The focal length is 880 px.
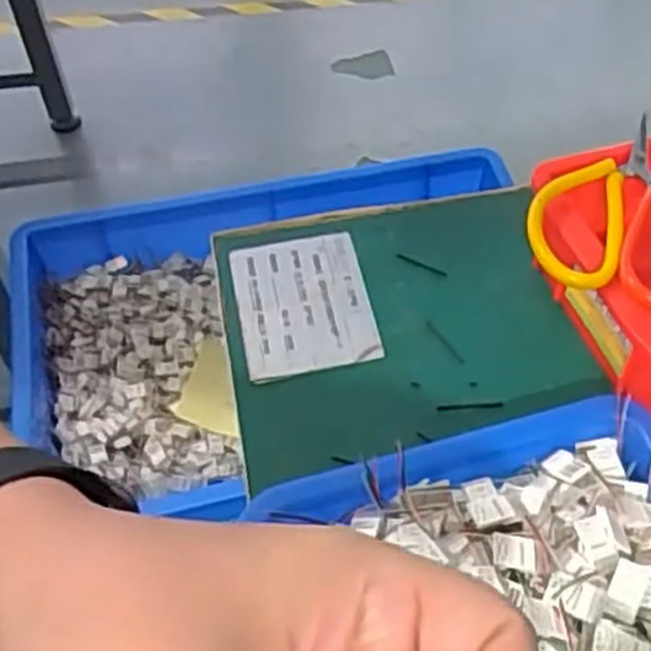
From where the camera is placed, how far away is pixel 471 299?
1.369 feet

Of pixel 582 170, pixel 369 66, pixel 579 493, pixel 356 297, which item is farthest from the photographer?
pixel 369 66

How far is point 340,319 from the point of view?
41.1 cm

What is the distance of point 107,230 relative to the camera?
742mm

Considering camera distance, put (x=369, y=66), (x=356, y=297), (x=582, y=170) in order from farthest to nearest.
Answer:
(x=369, y=66)
(x=356, y=297)
(x=582, y=170)

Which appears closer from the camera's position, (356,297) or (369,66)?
(356,297)

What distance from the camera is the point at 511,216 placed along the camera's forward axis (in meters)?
0.44

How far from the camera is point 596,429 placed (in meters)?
0.35

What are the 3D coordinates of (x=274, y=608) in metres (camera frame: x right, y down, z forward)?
(-0.010, 0.061, 0.202)

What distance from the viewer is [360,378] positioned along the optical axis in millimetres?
395

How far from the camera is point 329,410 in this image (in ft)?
1.28

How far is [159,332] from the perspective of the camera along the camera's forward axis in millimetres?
738

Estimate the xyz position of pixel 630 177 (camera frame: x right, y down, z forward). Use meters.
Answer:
(0.135, -0.065, 0.368)

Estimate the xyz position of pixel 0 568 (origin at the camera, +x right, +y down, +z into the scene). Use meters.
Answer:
(-0.074, 0.055, 0.223)

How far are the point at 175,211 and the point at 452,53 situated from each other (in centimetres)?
97.1

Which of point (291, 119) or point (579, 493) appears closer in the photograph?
point (579, 493)

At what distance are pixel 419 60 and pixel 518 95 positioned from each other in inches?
8.08

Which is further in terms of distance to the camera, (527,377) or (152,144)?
(152,144)

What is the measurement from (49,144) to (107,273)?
2.439 ft

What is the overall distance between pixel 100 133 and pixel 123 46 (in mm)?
154

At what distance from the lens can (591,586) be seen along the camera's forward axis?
0.30 metres

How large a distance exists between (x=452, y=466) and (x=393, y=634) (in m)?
0.14

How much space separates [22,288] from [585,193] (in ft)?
1.62
